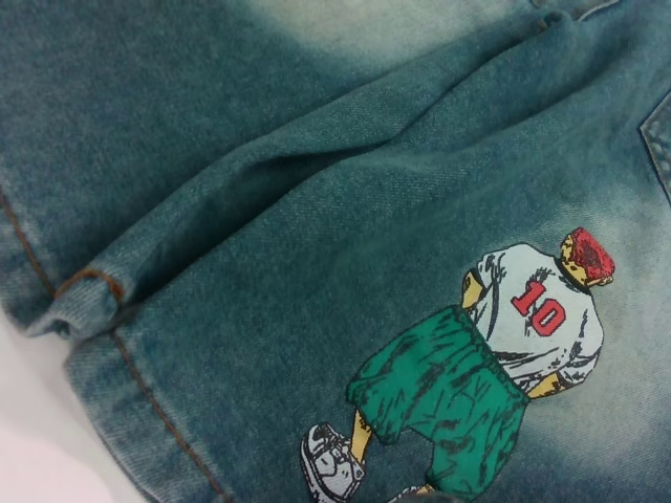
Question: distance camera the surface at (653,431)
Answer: Roughly 10.5 inches.

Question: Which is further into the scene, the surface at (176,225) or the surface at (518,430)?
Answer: Looks like the surface at (518,430).

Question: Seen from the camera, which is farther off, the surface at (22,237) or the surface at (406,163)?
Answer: The surface at (406,163) is farther.

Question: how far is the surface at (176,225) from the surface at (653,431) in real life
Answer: approx 8.3 inches

